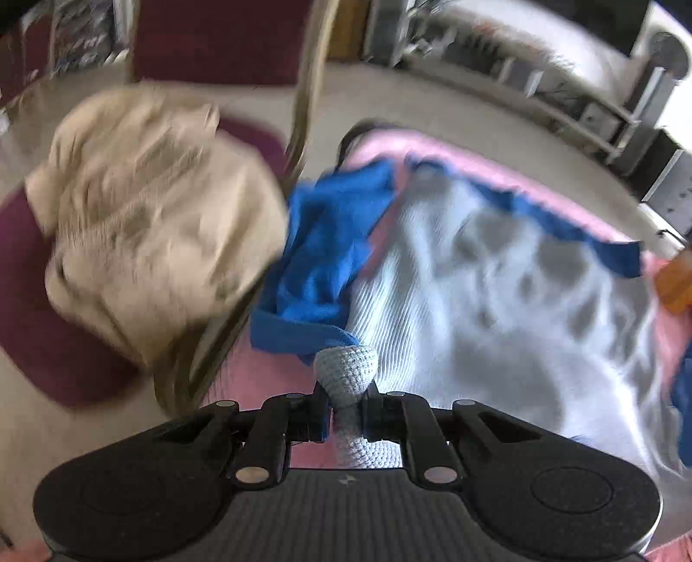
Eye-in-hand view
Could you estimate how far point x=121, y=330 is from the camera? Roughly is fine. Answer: approx. 16 centimetres
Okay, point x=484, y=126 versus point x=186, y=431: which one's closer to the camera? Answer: point x=186, y=431
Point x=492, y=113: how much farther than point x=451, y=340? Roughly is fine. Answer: approx. 133 centimetres
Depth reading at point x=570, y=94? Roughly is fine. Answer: approx. 144 centimetres
